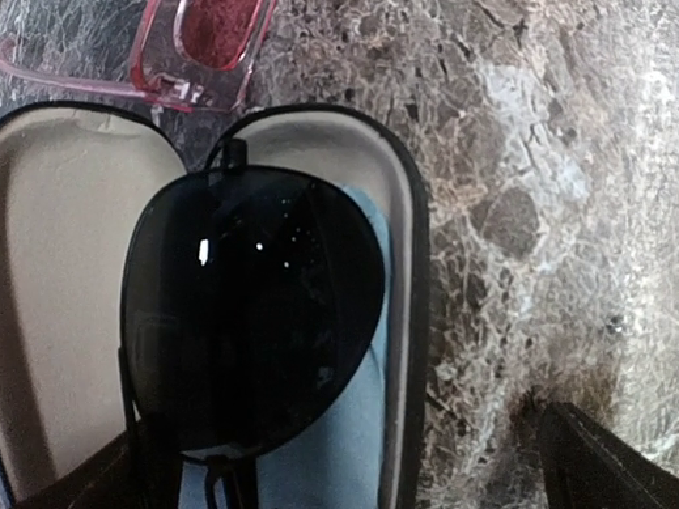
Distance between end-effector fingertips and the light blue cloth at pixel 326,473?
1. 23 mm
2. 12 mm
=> 2
